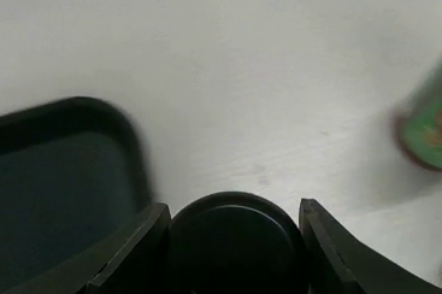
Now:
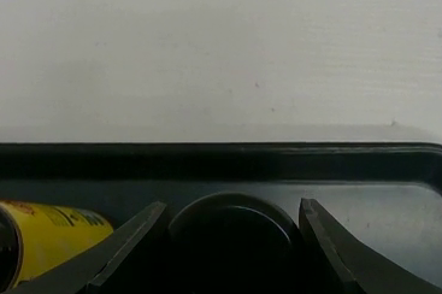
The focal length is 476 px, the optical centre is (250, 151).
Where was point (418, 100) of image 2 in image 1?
[80, 68]
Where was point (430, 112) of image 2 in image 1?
[91, 75]
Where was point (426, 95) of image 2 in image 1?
[86, 62]
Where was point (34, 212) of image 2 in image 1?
out of view
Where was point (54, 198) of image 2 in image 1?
out of view
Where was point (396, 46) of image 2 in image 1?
[56, 29]
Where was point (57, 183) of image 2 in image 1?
out of view
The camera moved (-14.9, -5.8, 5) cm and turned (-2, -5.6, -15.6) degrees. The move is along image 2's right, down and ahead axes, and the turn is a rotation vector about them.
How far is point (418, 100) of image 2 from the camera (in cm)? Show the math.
In image 1: (80, 68)
Lens distortion: small
Corrected for the turn = (80, 68) rotated by (2, 5.6, 15.6) degrees = (159, 18)
Parallax in x = 159 − 418 = -259 px
Pixels from centre = 159 − 250 = -91 px
Depth = (focal length × move right − pixels from centre × move ahead) / parallax = (476 × (-14.9) − (-91) × 5) / (-259) = (-7092.4 − (-455)) / (-259) = -6637.4 / (-259) = 25.6 cm
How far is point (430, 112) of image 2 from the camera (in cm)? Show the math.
In image 1: (91, 75)
Lens distortion: small
Corrected for the turn = (91, 75) rotated by (2, 5.6, 15.6) degrees = (167, 27)
Parallax in x = 167 − 430 = -263 px
Pixels from centre = 167 − 250 = -83 px
Depth = (focal length × move right − pixels from centre × move ahead) / parallax = (476 × (-14.9) − (-83) × 5) / (-263) = (-7092.4 − (-415)) / (-263) = -6677.4 / (-263) = 25.4 cm
